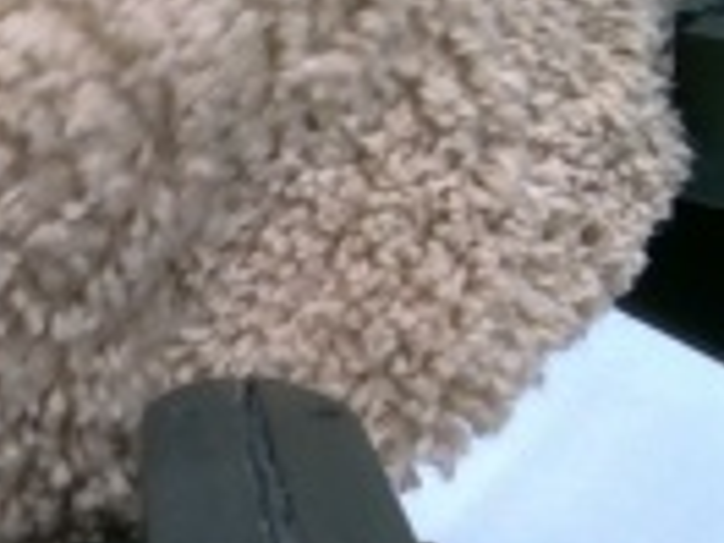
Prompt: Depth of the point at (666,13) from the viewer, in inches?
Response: ~6.5 inches

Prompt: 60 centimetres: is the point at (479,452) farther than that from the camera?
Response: No

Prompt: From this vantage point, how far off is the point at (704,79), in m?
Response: ~0.158 metres

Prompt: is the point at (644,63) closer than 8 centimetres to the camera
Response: No

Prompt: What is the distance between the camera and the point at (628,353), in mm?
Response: ~535 millimetres

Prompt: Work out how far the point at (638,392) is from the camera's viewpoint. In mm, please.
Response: ~516 millimetres

